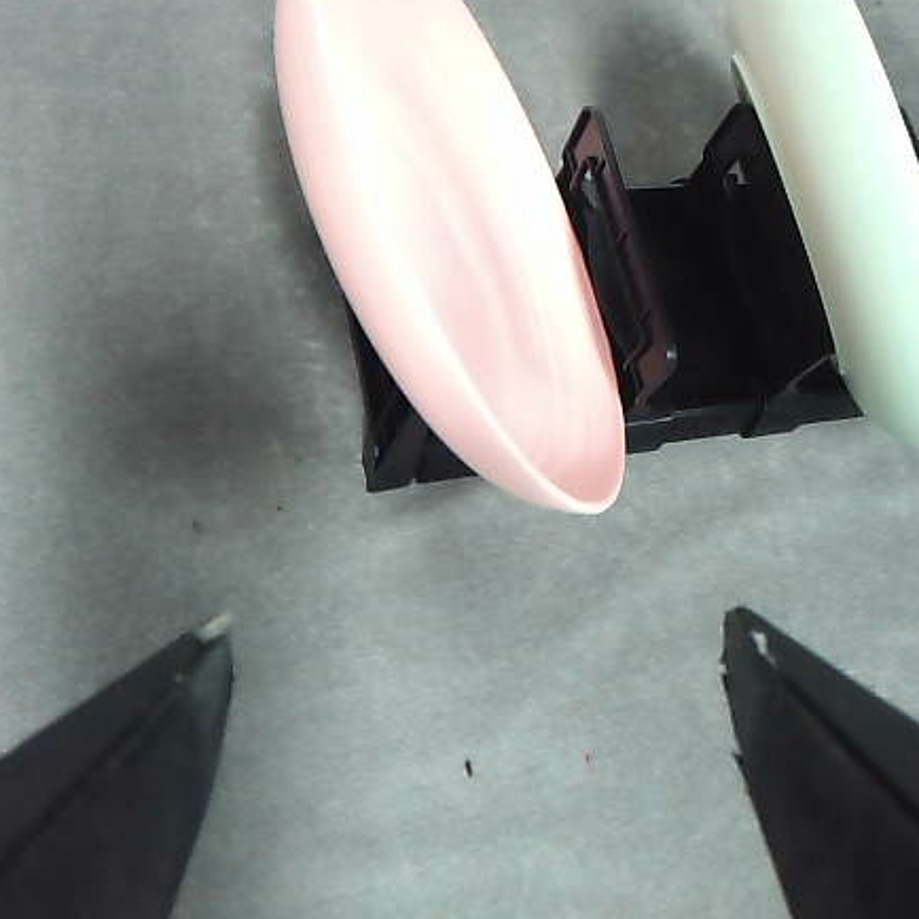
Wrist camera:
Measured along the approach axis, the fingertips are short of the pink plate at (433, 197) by 23.5 centimeters.
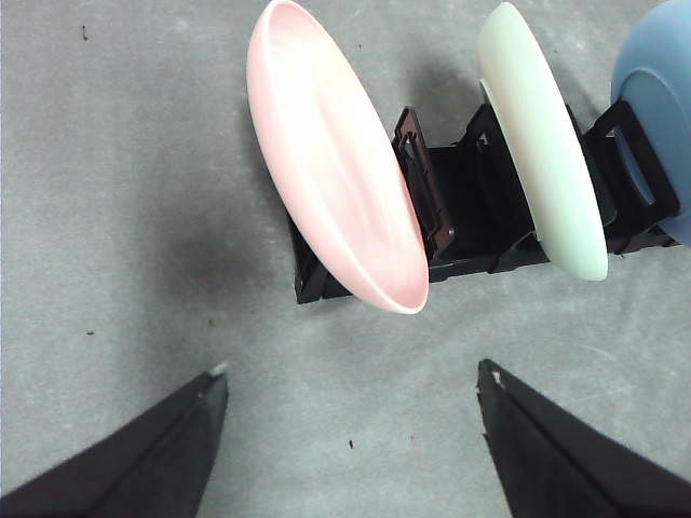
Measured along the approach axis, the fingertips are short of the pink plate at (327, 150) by 23.8 centimeters.
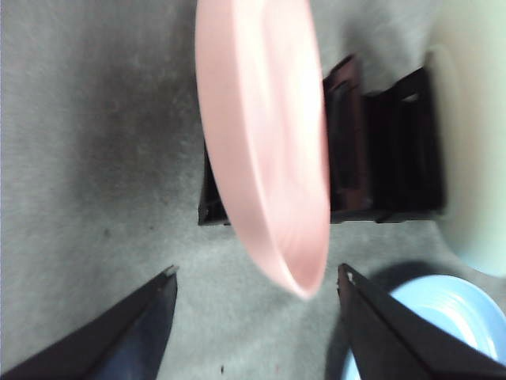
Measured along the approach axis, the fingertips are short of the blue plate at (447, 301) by 16.7 centimeters.
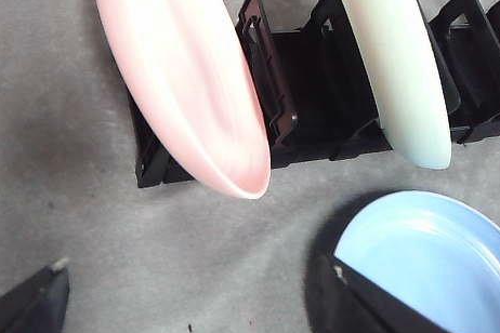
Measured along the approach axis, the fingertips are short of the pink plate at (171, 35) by 23.3 centimeters.
